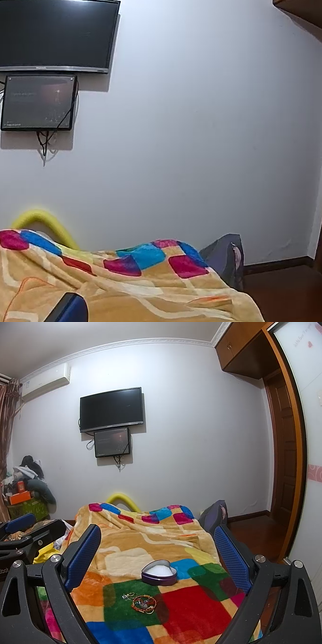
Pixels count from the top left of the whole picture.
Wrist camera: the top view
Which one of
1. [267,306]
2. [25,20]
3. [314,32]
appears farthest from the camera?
[314,32]

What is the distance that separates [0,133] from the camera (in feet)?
4.603

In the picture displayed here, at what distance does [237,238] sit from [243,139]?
64.6cm

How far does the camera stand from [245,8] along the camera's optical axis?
69.44 inches

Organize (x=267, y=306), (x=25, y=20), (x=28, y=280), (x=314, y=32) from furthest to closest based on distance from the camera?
(x=314, y=32) > (x=267, y=306) > (x=25, y=20) > (x=28, y=280)

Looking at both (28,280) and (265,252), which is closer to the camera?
(28,280)

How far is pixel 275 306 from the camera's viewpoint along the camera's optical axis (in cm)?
150.7

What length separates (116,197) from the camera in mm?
1621

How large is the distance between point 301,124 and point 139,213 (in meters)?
1.337

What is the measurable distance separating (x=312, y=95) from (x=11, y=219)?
221.8 centimetres

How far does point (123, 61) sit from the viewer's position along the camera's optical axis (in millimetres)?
1572

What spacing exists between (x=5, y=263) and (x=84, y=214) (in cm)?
89.2

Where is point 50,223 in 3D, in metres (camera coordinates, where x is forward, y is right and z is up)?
(1.482, -0.614, -0.313)

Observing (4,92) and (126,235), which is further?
(126,235)

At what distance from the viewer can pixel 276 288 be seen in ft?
5.697

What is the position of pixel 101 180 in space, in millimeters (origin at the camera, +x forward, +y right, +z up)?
(1593, -329, -102)

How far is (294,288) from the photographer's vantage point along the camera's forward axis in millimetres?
1724

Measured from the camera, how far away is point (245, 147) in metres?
1.843

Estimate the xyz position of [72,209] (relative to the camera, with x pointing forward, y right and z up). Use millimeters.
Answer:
(1551, -499, -252)

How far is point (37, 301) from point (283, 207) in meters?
1.869

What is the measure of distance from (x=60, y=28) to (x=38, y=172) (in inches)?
30.63

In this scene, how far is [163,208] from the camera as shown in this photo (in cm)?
170.9

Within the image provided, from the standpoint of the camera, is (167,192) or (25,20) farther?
(167,192)
